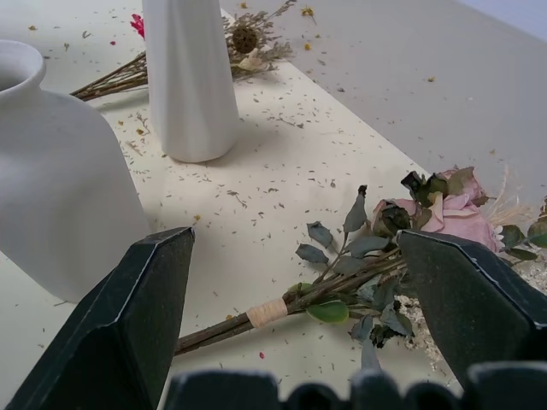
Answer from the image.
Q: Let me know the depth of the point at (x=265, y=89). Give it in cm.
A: 38.5 centimeters
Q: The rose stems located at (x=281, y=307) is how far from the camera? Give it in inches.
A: 7.9 inches
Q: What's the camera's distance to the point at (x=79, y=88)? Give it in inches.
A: 13.8 inches
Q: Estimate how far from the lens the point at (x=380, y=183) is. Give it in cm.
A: 30.9 centimeters
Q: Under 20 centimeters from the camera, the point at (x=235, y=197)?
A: No
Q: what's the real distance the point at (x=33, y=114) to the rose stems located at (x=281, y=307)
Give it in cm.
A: 15.7 centimeters
